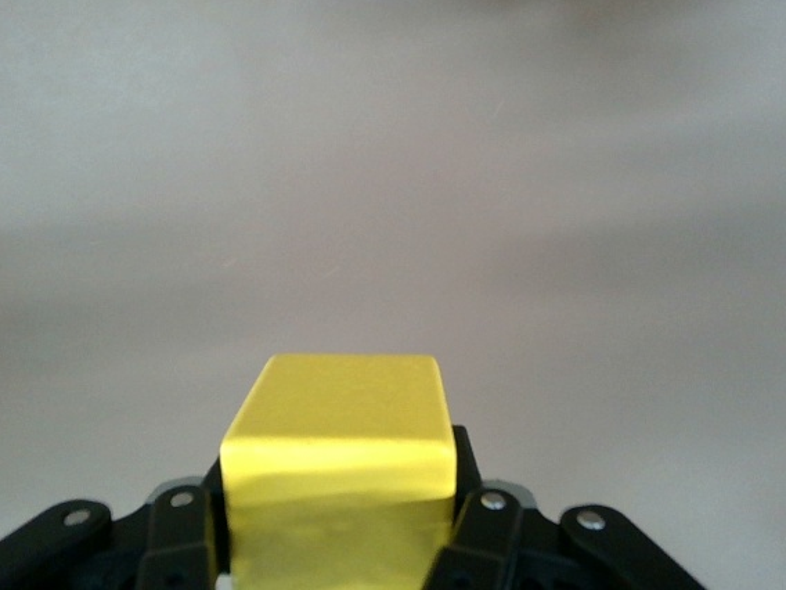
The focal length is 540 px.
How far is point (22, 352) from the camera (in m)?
0.55
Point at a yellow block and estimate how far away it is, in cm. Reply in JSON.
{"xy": [339, 445], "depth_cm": 11.6}
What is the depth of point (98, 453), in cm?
58.7
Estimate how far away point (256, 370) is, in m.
0.55
